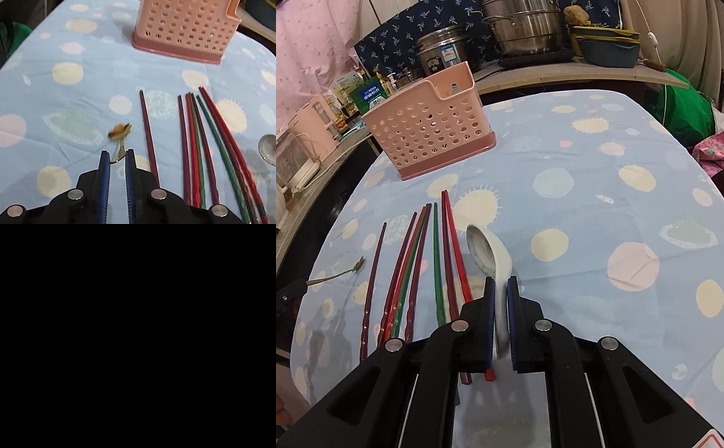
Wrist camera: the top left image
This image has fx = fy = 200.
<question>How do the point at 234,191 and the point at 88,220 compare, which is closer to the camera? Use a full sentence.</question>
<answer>Of the point at 234,191 and the point at 88,220, the lower depth value goes to the point at 88,220.</answer>
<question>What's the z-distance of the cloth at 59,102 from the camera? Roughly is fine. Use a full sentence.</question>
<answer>The cloth at 59,102 lies at roughly 232mm from the camera.</answer>
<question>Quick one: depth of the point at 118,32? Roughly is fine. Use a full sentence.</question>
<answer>Looking through the camera, the point at 118,32 is about 364mm away.</answer>
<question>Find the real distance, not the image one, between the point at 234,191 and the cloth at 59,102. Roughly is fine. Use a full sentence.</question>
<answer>The distance from the point at 234,191 to the cloth at 59,102 is 247mm.</answer>
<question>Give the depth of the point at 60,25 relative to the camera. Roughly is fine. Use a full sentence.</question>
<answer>The point at 60,25 has a depth from the camera of 340mm.</answer>
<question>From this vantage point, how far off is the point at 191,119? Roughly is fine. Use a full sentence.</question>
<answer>The z-distance from the camera to the point at 191,119 is 263mm.</answer>
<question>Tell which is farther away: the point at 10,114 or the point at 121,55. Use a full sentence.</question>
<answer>In this photo, of the point at 10,114 and the point at 121,55, the more distant one is the point at 121,55.</answer>
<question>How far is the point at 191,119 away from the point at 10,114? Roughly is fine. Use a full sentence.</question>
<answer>Between the point at 191,119 and the point at 10,114, the distance is 234mm.</answer>
